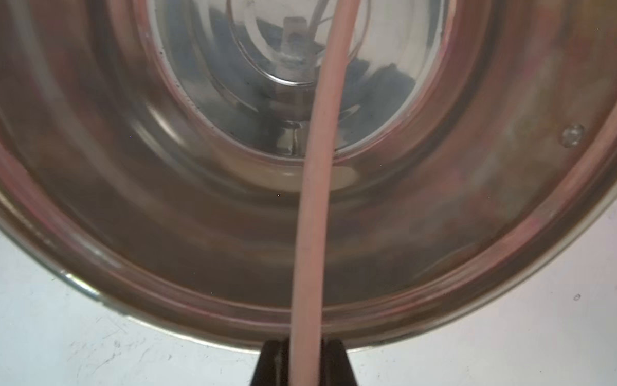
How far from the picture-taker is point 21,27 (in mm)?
144

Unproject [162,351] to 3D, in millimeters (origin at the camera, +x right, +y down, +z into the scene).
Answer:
(-122, 122, 301)

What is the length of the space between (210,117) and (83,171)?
0.290 feet

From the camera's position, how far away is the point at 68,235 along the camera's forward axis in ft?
0.451

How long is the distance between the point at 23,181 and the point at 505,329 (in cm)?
34.0

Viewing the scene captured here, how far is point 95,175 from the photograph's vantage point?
157 millimetres

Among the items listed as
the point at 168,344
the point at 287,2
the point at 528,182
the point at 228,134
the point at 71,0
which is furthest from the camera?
the point at 168,344

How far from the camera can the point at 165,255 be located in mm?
156

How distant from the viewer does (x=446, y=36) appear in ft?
0.662

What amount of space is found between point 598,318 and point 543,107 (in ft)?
0.810

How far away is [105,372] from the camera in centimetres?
30.8

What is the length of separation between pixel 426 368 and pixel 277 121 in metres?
0.239

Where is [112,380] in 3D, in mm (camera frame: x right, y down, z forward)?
(-168, 149, 311)

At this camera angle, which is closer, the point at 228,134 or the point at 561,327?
the point at 228,134

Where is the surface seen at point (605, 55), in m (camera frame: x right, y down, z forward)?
(0.111, -0.048, 0.124)

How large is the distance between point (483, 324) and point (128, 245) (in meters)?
0.278

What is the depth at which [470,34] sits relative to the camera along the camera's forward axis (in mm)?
187

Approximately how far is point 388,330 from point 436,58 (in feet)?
0.503

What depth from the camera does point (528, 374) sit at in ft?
1.040

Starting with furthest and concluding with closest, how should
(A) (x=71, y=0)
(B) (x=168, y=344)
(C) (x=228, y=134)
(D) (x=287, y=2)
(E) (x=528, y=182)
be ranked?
1. (B) (x=168, y=344)
2. (C) (x=228, y=134)
3. (D) (x=287, y=2)
4. (A) (x=71, y=0)
5. (E) (x=528, y=182)

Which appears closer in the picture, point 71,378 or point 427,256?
point 427,256

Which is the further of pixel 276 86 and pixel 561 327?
pixel 561 327

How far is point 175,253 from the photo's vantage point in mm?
158
